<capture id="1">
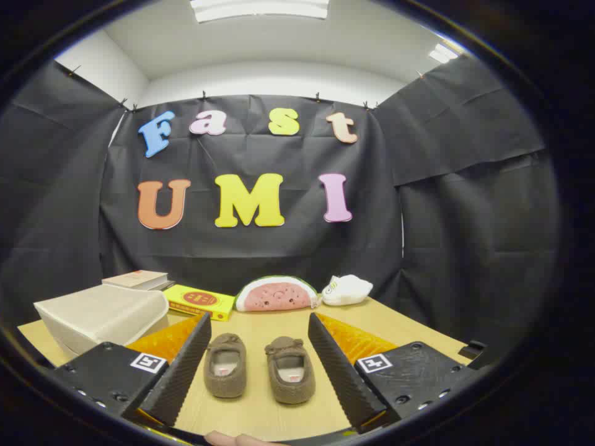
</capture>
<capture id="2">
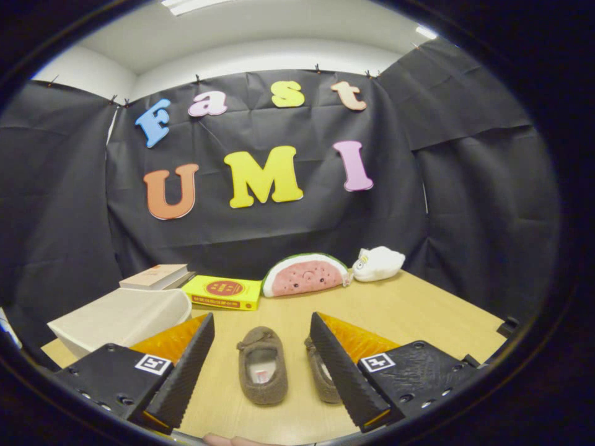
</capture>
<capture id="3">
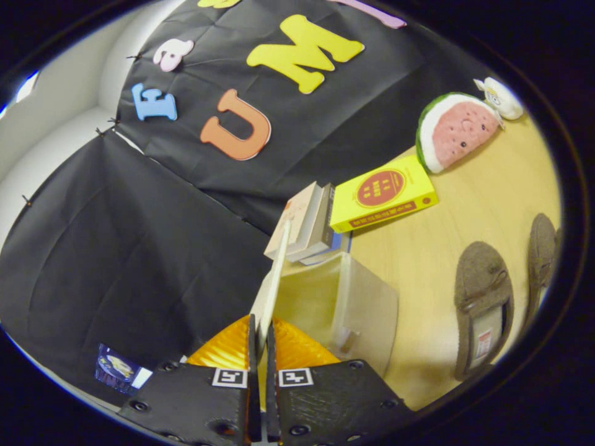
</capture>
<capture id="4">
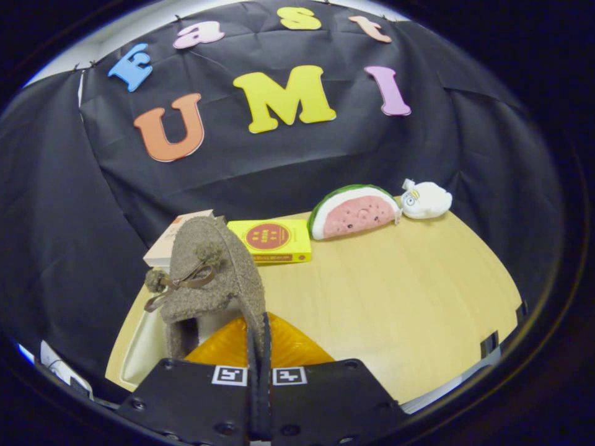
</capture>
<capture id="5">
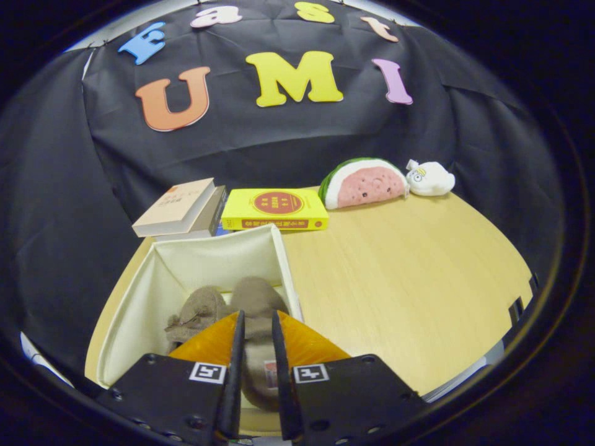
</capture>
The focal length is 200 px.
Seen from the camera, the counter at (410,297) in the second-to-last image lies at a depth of thirty-eight centimetres.
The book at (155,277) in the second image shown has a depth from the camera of fifty-six centimetres.
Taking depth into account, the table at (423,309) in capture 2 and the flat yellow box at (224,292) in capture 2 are sixty centimetres apart.
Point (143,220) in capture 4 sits eighty-two centimetres from the camera.
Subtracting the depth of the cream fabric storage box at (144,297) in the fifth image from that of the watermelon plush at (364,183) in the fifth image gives thirty-five centimetres.
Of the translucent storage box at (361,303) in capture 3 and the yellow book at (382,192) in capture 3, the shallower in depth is the translucent storage box.
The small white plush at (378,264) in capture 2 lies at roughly sixty-three centimetres from the camera.
